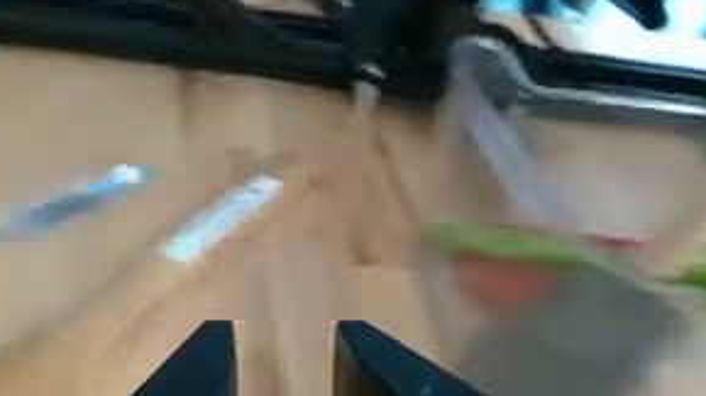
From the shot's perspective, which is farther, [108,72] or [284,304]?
[108,72]

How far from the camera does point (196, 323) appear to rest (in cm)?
33.5

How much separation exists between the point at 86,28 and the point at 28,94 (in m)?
0.072

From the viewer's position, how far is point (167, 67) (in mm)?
511

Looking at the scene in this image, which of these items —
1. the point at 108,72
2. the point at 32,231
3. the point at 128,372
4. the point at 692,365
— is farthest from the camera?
the point at 108,72

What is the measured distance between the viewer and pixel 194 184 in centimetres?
41.5

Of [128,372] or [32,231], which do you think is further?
[32,231]

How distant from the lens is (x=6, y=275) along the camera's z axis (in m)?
0.325

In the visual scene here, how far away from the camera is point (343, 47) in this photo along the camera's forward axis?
1.788ft

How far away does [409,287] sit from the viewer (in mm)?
396

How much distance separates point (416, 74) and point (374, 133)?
6.3cm

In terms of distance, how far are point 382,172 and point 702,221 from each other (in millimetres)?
165

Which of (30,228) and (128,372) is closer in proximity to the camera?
(128,372)

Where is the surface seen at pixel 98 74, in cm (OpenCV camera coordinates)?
(-15.9, -7.8, 48.0)

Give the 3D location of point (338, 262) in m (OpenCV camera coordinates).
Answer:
(-0.009, 0.032, 0.397)

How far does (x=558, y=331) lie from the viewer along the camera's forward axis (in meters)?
0.399

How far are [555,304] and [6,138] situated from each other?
0.297 metres

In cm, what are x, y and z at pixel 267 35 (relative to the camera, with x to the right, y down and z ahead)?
(-5.7, -10.6, 52.0)

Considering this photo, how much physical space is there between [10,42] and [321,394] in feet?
1.025

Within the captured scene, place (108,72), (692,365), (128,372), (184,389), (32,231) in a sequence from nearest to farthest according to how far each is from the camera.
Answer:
(184,389), (128,372), (32,231), (692,365), (108,72)

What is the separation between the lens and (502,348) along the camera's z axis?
37.8 cm

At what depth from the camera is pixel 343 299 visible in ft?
1.233

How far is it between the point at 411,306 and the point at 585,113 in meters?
0.278
